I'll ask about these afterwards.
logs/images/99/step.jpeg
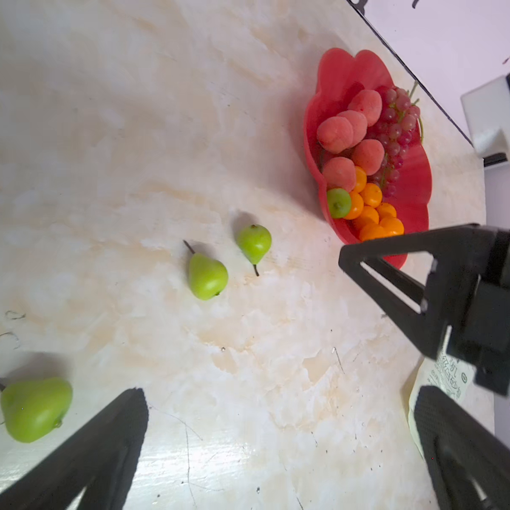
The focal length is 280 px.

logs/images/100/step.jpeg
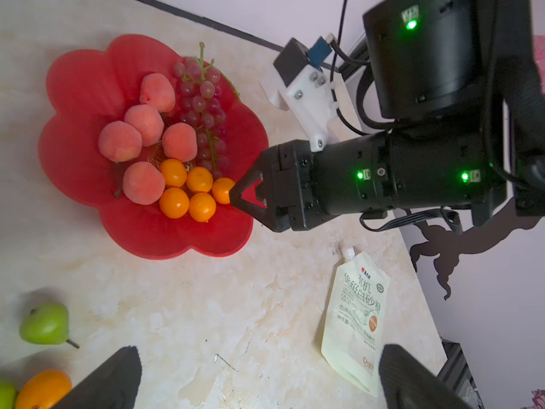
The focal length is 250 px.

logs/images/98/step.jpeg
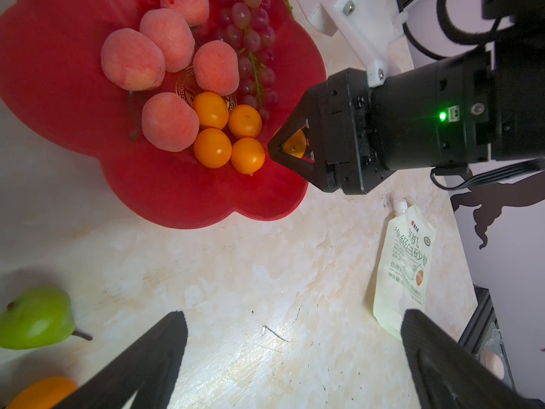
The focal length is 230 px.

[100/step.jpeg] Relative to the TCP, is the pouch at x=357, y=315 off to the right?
yes
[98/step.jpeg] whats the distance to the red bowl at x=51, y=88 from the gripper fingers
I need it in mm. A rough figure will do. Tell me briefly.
It's 184 millimetres.
